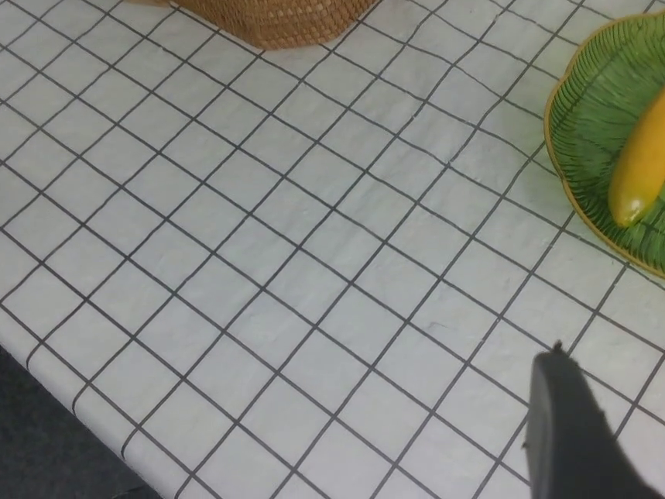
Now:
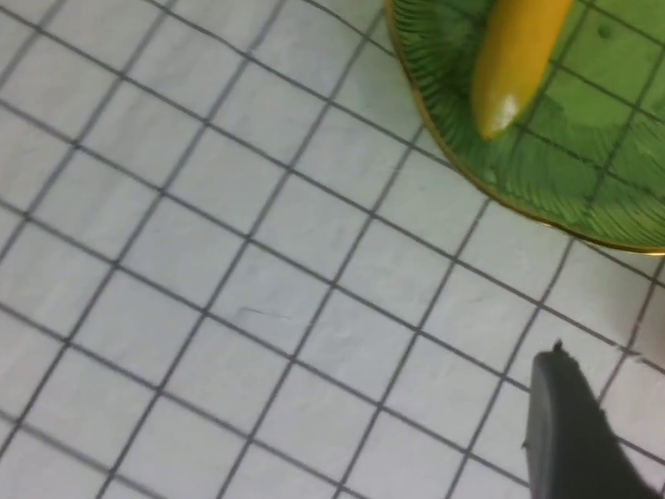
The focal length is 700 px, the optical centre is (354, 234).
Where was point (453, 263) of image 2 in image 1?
[594, 314]
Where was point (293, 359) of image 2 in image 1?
[467, 363]
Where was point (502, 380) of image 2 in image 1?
[634, 406]
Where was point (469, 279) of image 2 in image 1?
[607, 327]
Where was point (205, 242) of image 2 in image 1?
[411, 277]
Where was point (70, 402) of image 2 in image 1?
[310, 367]
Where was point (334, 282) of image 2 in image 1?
[500, 315]
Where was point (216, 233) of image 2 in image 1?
[418, 272]
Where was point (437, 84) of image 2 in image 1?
[582, 188]
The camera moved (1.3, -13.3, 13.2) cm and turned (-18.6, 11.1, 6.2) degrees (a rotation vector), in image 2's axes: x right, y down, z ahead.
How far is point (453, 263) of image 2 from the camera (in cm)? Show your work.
In image 1: (594, 314)
Lens distortion: small
Without the rotation = (594, 314) rotated by (18.6, -11.1, -6.2) degrees = (447, 67)
Parallax in y = 67 - 263 = -196 px
Pixels from centre = 67 - 234 = -167 px
Depth = (focal length * move down - pixels from centre * move ahead) / parallax = (700 * (-13.3) - (-167) * 13.2) / (-196) = (-9310 - (-2204.4)) / (-196) = -7105.6 / (-196) = 36.3 cm
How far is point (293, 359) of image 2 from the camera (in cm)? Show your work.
In image 1: (467, 363)
Lens distortion: small
Without the rotation = (467, 363) rotated by (18.6, -11.1, -6.2) degrees = (330, 128)
Parallax in y = 128 - 359 = -231 px
Pixels from centre = 128 - 234 = -106 px
Depth = (focal length * move down - pixels from centre * move ahead) / parallax = (700 * (-13.3) - (-106) * 13.2) / (-231) = (-9310 - (-1399.2)) / (-231) = -7910.8 / (-231) = 34.2 cm
